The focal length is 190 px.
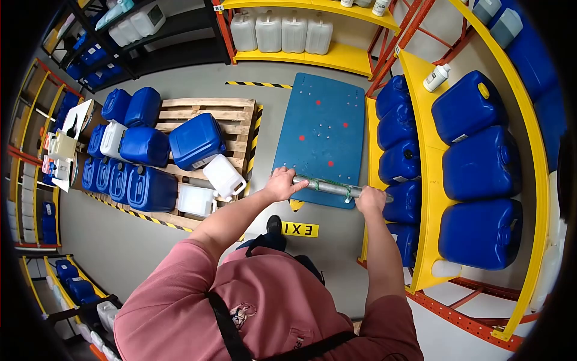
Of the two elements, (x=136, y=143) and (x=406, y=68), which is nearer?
(x=406, y=68)

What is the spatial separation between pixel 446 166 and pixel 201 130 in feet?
4.794

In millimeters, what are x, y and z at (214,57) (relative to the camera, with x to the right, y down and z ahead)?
(-880, -1377, 1666)

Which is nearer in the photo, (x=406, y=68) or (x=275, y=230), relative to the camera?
(x=406, y=68)

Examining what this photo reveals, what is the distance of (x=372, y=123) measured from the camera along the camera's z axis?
1.472m

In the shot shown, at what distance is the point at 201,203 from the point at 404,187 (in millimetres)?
1377

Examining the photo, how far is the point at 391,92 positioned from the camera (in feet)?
3.834

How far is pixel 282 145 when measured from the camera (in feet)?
4.521

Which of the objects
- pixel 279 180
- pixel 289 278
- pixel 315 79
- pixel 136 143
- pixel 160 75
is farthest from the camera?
pixel 160 75

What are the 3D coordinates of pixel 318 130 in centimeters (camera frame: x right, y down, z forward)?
(21.0, -35.4, 137.4)

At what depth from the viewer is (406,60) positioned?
81.6 centimetres

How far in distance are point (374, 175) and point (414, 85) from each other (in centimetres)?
79.4

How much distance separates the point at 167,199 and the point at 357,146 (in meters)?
1.511

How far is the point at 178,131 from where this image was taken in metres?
1.143

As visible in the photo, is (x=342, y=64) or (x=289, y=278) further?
(x=342, y=64)

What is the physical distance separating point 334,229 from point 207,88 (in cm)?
188.1

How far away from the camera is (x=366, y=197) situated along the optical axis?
55.2 centimetres

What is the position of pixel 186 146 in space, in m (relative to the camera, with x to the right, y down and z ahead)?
(-0.708, -0.207, 1.098)

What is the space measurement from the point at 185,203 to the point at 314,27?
1.818m

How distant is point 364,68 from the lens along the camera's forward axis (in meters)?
1.593

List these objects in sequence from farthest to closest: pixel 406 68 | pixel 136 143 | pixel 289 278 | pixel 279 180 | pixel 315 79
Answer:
pixel 315 79
pixel 136 143
pixel 406 68
pixel 279 180
pixel 289 278

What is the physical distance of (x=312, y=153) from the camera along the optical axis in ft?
4.391

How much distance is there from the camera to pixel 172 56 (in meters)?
1.757
